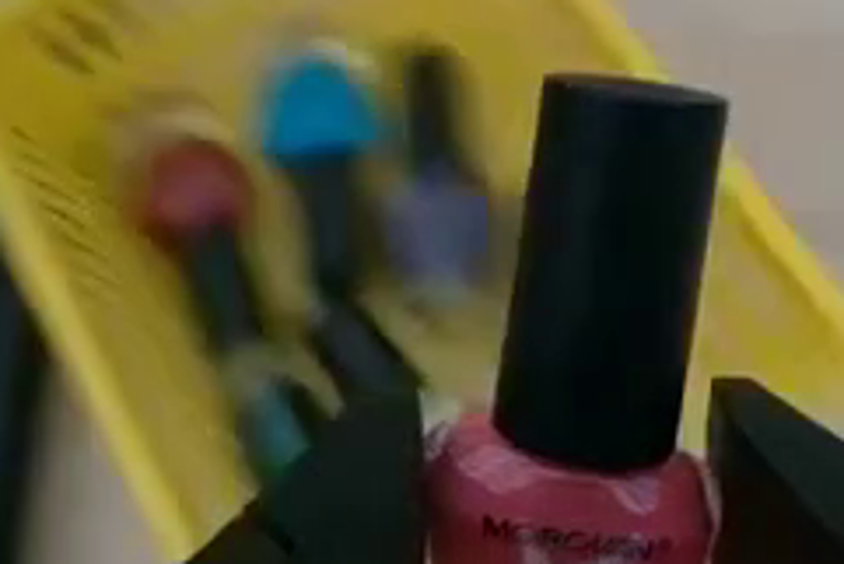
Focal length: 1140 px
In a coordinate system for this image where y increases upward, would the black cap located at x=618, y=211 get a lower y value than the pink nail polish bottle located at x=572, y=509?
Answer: no
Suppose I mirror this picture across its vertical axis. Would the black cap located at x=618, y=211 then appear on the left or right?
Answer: left
